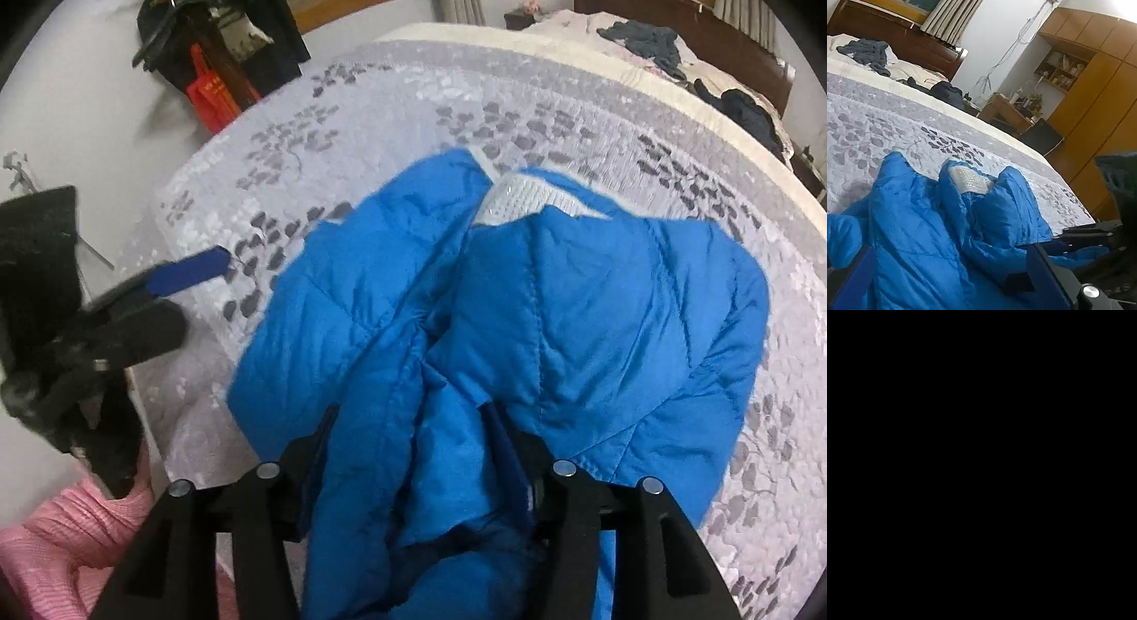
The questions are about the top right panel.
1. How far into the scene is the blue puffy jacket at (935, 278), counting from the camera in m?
0.13 m
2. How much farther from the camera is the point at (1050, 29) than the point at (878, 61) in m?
0.71 m
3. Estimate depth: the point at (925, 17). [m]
2.13 m
